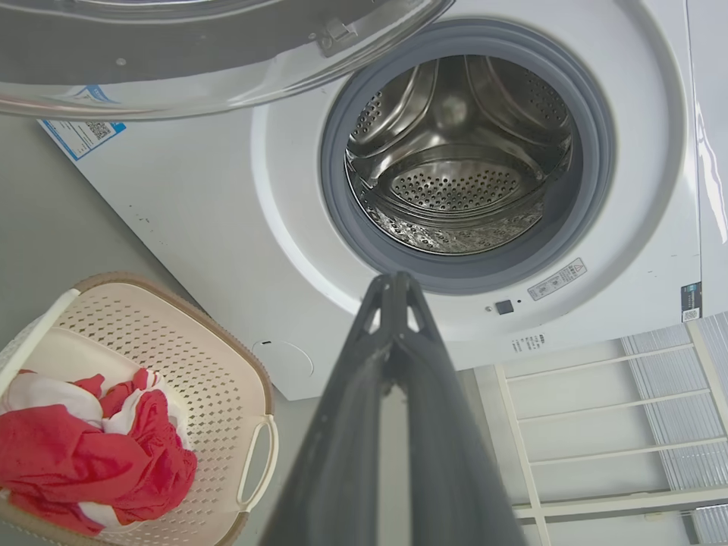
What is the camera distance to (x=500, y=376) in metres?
1.896

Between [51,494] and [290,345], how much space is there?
34.9cm

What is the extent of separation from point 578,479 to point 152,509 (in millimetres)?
1723

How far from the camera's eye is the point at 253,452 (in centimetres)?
51.9

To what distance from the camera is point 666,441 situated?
1391mm

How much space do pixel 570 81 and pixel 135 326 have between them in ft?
1.927

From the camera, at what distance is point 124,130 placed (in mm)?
482

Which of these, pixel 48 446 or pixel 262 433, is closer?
pixel 48 446

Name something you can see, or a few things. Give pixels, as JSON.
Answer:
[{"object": "white wire rack", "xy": [599, 424]}]

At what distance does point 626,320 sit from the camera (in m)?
0.496

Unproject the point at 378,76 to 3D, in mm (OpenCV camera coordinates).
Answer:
(16, -211, 395)

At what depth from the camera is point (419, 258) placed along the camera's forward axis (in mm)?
568

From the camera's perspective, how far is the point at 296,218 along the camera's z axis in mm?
525

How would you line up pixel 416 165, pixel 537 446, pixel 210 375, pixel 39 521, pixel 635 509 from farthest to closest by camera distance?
1. pixel 537 446
2. pixel 635 509
3. pixel 416 165
4. pixel 210 375
5. pixel 39 521

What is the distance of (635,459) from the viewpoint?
1443 millimetres

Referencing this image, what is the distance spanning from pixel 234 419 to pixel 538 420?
5.361ft

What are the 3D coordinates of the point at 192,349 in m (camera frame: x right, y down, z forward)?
(-0.233, 0.106, 0.536)

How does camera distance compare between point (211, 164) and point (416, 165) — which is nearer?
point (211, 164)
